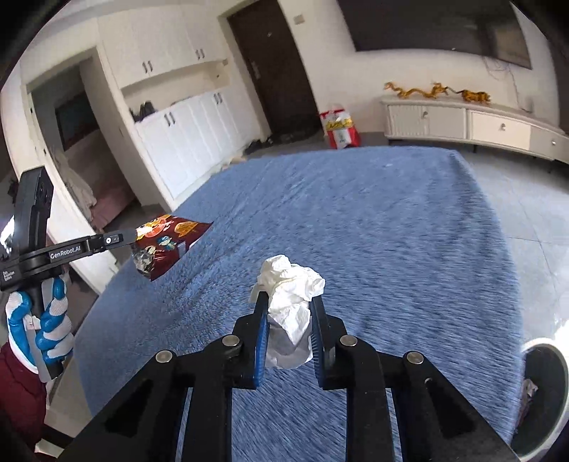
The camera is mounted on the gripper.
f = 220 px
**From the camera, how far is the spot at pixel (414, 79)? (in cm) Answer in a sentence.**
I'd estimate 109.8 cm.

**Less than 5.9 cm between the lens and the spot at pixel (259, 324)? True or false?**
False.

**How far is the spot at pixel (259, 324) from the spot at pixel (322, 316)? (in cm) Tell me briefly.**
About 3.0 cm, straight-line.

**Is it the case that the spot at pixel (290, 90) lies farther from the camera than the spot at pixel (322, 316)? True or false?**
True.

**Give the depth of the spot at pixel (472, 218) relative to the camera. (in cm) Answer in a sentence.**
The camera is 18.3 cm from the spot at pixel (472, 218).

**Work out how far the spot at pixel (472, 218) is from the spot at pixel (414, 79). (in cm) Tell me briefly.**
167.5 cm or so.

